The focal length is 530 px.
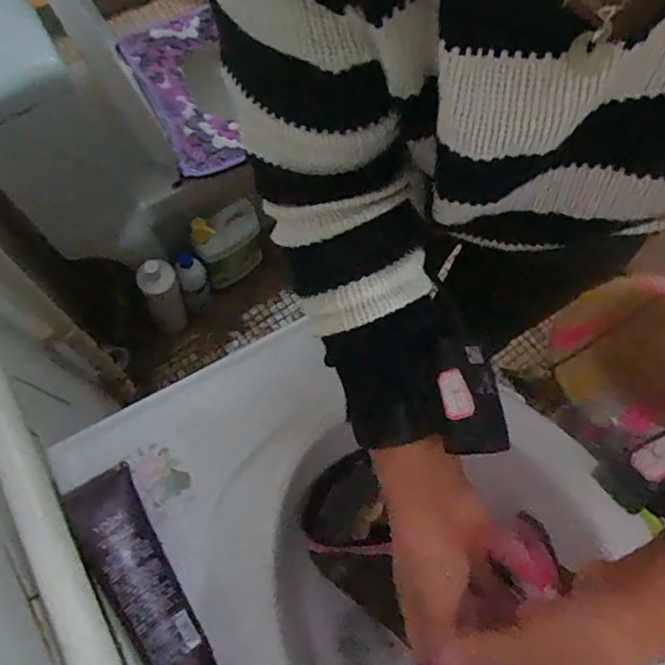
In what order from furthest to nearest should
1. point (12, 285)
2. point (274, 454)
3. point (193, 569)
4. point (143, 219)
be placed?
point (143, 219)
point (12, 285)
point (274, 454)
point (193, 569)

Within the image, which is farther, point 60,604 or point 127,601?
point 127,601

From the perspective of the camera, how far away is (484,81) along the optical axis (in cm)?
21.5

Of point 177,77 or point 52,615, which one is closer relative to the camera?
point 52,615

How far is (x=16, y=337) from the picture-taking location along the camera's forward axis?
64.8 cm

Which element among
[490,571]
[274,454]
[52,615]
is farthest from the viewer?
[274,454]

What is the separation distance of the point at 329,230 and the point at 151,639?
31.3 centimetres

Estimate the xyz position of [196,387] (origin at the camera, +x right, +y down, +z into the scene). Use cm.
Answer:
(-12.8, 5.2, 49.1)

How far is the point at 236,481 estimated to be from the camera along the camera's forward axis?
470mm

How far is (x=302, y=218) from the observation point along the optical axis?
0.311 m

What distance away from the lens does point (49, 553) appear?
311 mm

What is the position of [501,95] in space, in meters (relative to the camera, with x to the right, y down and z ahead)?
(0.069, -0.097, 0.219)

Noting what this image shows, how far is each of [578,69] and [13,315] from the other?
648mm

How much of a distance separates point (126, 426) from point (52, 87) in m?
0.456

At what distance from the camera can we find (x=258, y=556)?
455 millimetres

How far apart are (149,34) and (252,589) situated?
99.5 centimetres

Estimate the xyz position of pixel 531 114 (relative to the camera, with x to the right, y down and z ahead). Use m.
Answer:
(0.082, -0.090, 0.221)

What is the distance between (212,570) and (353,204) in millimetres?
317

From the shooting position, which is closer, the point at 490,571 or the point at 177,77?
the point at 490,571

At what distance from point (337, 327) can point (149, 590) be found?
251 mm

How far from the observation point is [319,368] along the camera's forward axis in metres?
0.510

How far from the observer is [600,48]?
7.48 inches

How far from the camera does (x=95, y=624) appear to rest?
1.002 feet
